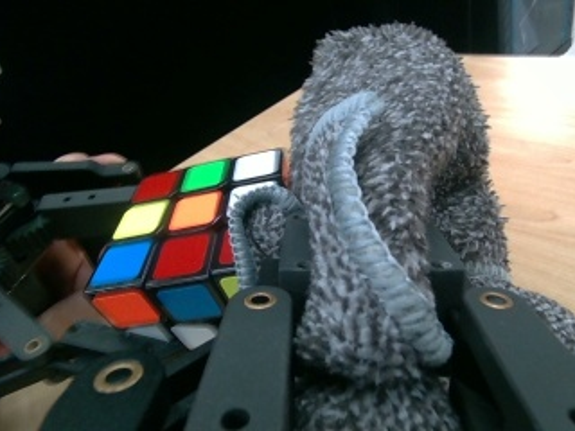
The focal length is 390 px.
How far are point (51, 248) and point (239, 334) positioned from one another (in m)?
0.174

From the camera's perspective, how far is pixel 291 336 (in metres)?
0.064

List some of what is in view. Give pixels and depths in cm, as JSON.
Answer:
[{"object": "cloth", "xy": [392, 135], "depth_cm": 8.5}, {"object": "cube", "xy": [185, 243], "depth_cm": 13.6}]

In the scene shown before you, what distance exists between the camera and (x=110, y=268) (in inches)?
5.34

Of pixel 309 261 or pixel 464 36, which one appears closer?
pixel 309 261

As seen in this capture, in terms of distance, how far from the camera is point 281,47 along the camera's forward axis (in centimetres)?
106.0

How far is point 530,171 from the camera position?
0.280m

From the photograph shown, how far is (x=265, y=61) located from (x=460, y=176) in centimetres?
101.7

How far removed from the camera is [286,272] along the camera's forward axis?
0.075 meters

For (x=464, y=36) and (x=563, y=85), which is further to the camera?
(x=464, y=36)

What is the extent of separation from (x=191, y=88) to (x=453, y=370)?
3.074ft

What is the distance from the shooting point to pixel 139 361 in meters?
0.062

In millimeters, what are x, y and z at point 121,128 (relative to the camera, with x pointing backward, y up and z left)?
(-828, 178, 337)

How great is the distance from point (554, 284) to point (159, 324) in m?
0.204

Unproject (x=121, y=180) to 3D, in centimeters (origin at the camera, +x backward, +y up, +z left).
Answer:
(-19.2, 1.7, 7.8)

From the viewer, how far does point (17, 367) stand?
13.2 cm

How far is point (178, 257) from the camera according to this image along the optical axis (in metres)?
0.131

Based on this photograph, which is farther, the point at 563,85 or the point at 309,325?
the point at 563,85
